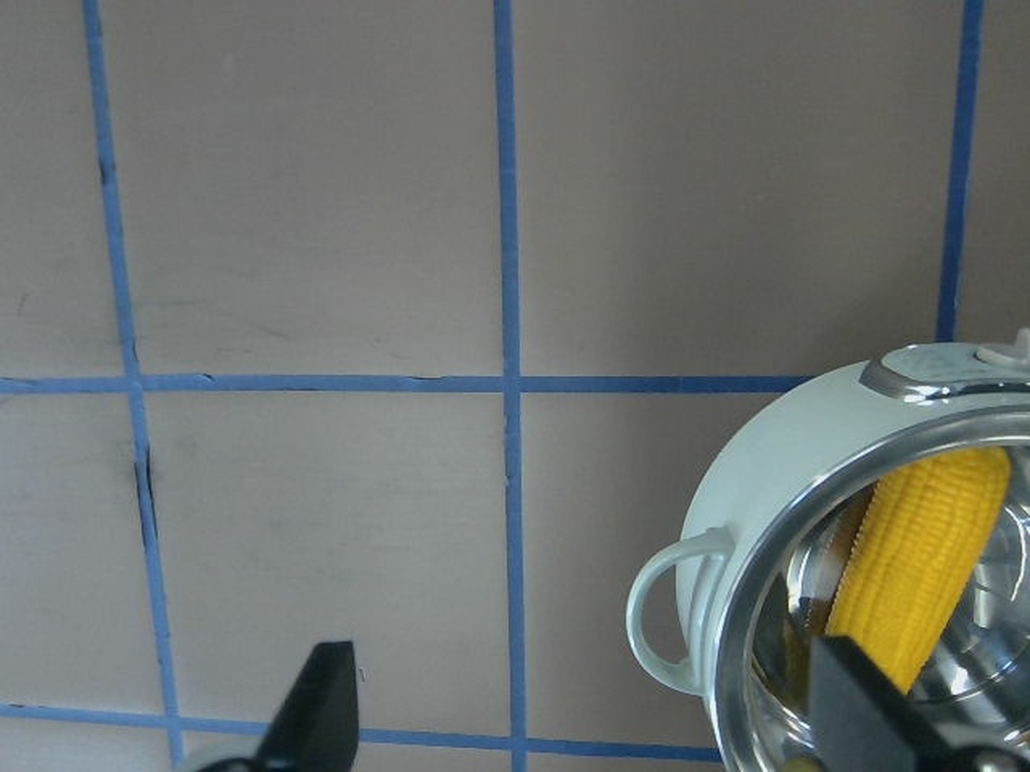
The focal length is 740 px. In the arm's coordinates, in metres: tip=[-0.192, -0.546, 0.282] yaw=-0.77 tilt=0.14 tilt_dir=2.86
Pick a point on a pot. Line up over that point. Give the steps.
Pot: at (760, 554)
Going straight down, the gripper lands at: (598, 405)
Offset right in the image ~ 0.069 m
Offset up in the image ~ -0.035 m
Image right, in the arm's axes = (cos(yaw), sin(yaw)) = (cos(-0.77), sin(-0.77)) = (0.718, -0.696)
Image up, in the arm's axes = (-sin(yaw), cos(yaw)) = (0.696, 0.718)
Move = offset right * image right + offset up * image up = 0.069 * (0.718, -0.696) + (-0.035) * (0.696, 0.718) = (0.025, -0.073) m
New position = tip + move = (-0.192, -0.546) + (0.025, -0.073) = (-0.167, -0.619) m
Length of the move = sqrt(0.025**2 + (-0.073)**2) = 0.077 m
Lined up before moving (within 0.02 m)? 0.077 >= 0.02, so no
